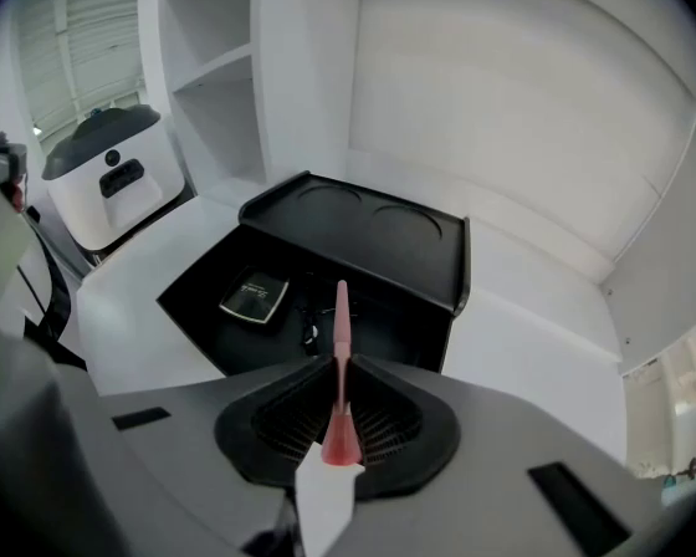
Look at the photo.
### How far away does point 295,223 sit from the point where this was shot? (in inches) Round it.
8 in

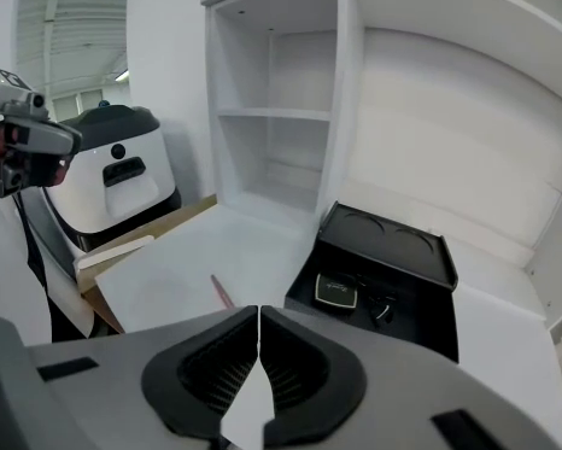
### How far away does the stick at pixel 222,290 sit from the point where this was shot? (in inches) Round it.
11 in

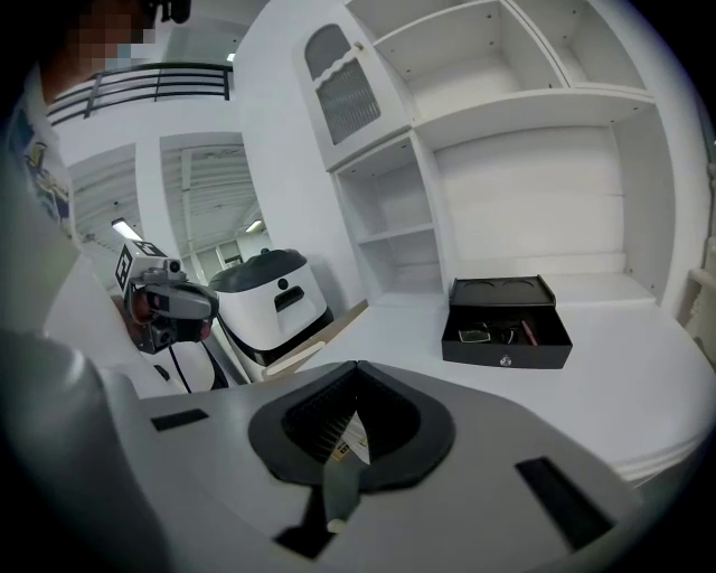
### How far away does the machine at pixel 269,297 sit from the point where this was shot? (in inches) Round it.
27 in

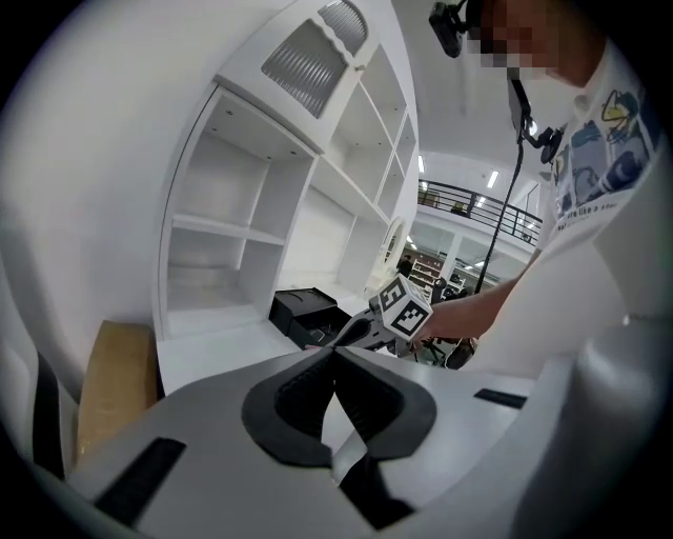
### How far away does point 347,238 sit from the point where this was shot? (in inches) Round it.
42 in

